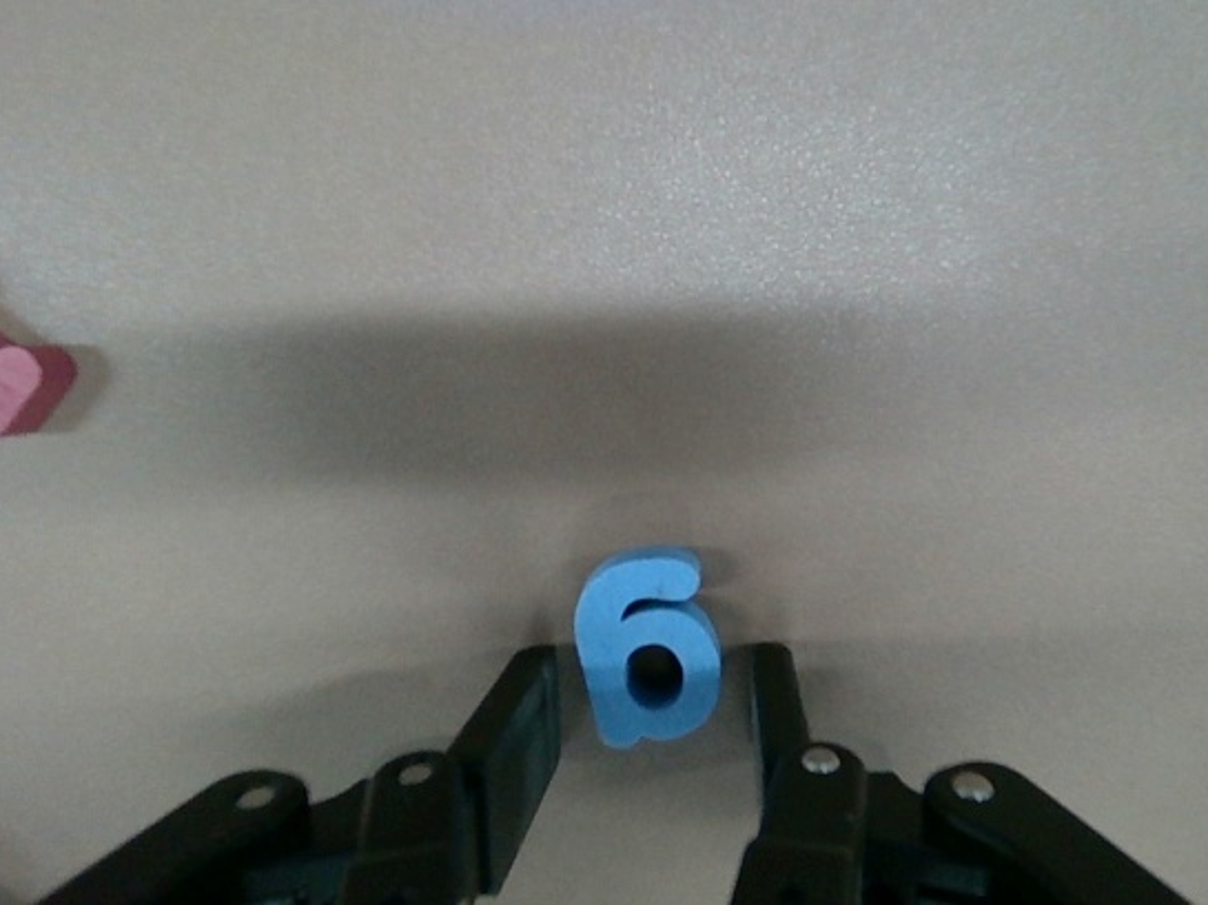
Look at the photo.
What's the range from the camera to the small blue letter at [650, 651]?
0.154 m.
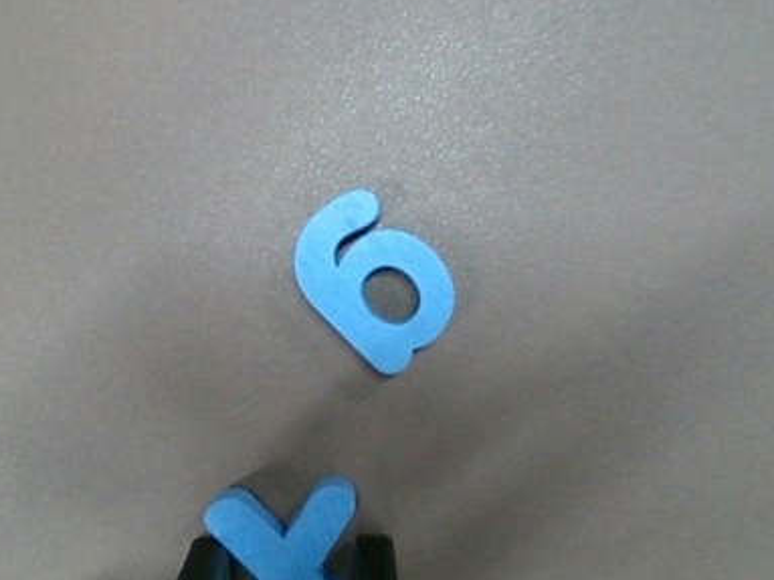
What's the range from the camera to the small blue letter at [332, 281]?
0.148 m.
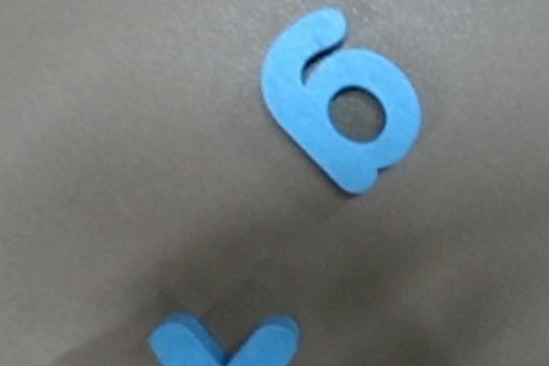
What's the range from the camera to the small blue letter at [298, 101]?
0.140 m.
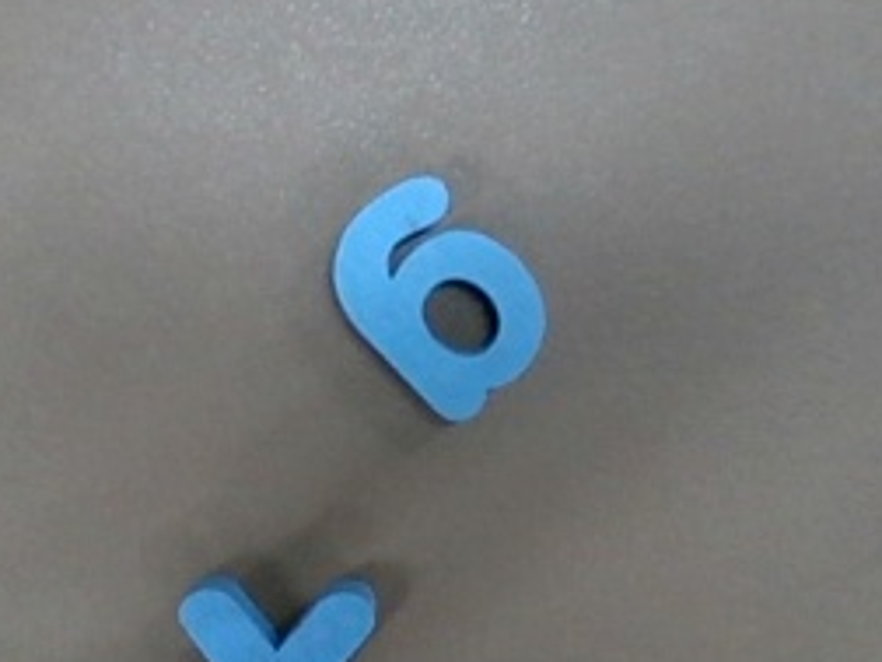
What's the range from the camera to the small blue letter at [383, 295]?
0.193 m.
